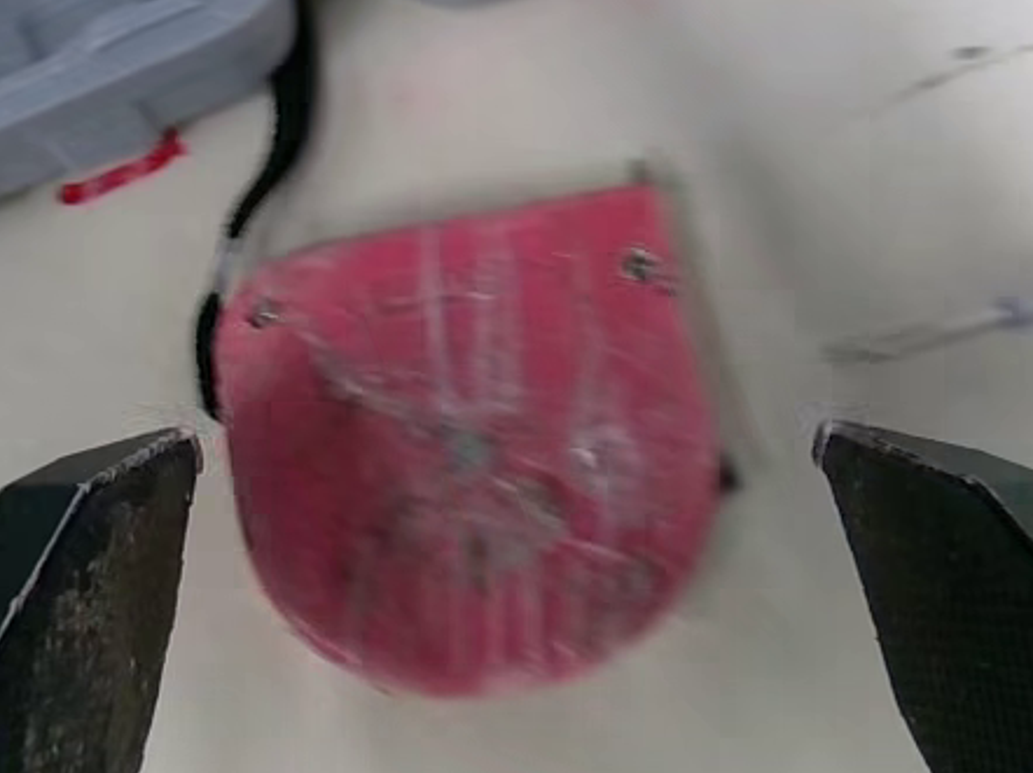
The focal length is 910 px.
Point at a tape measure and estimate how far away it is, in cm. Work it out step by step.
Pixel: (468, 449)
Endpoints: (237, 502), (716, 406)
Size in the image = √((716 − 237)² + (502 − 406)²) = 489 px
True size ≈ 5.8 cm
Depth = focal length × true size / size in the image = 910 × 5.8 / 489 = 10.8 cm
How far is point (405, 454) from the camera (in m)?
0.107
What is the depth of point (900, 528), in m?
0.085
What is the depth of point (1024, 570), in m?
0.067
